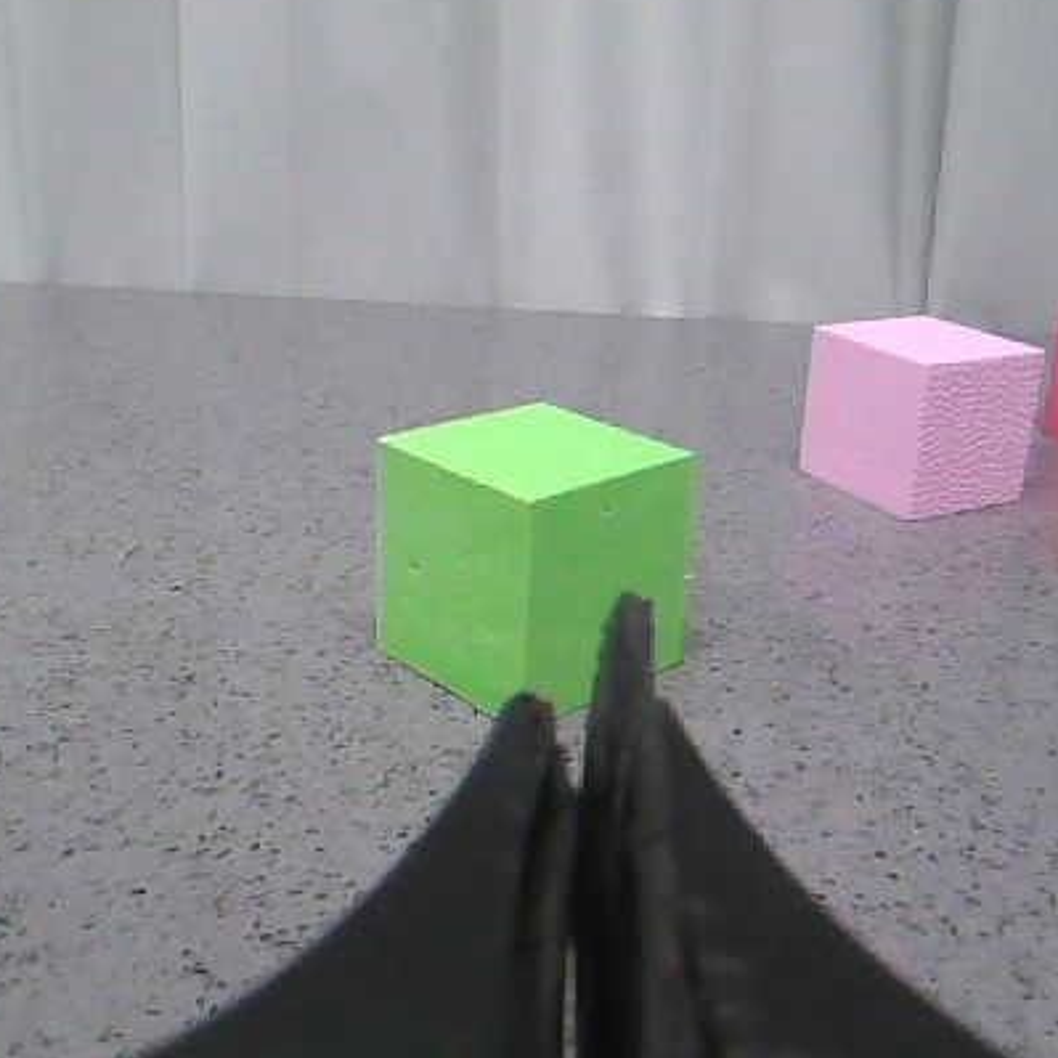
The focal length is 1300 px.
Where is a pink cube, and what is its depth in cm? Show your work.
Location: (921, 401)
Edge pixels: (806, 399), (1029, 436)
Span in the image = √((1029 - 806)² + (436 - 399)²) = 226 px
Physical span ≈ 8.5 cm
Depth = focal length · physical span / span in the image = 1300 · 8.5 / 226 = 48.9 cm
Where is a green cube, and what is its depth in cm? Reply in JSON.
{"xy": [531, 513], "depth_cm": 30.4}
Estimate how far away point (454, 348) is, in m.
0.690
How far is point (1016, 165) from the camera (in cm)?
76.0
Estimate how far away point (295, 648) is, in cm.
36.1
